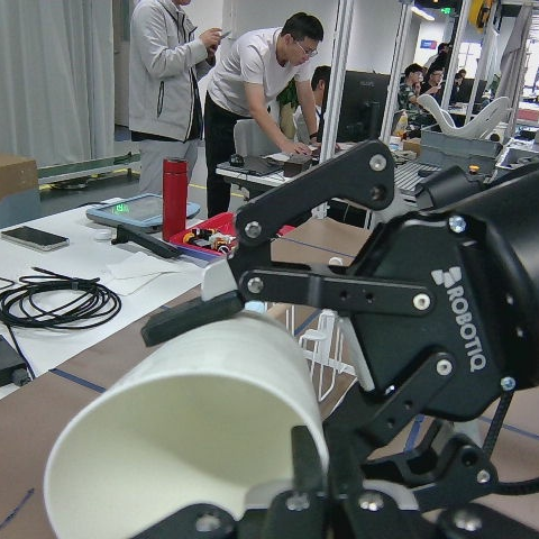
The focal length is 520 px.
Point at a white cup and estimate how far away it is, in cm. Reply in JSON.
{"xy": [191, 429], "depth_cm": 20.6}
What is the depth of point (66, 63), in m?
4.132
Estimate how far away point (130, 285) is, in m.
1.158
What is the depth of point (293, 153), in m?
2.598
